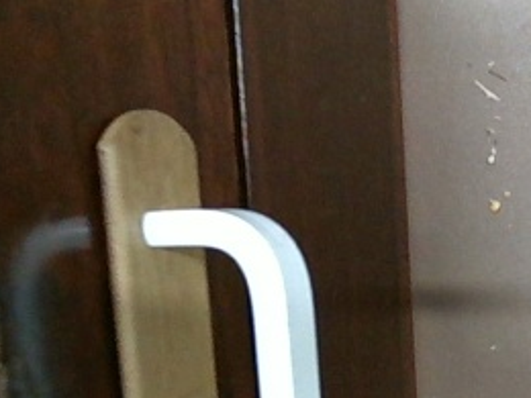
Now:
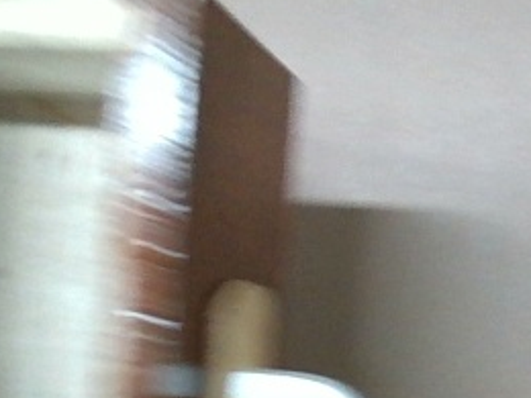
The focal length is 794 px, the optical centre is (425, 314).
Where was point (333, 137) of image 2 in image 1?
out of view
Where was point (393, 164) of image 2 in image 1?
out of view
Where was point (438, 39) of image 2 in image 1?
out of view
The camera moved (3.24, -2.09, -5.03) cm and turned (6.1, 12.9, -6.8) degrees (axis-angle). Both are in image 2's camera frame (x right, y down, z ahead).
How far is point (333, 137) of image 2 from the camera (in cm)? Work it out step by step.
In image 1: out of view, so can't triangulate
Depth: about 34.1 cm
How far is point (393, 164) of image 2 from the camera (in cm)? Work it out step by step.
In image 1: out of view, so can't triangulate
Depth: about 33.7 cm
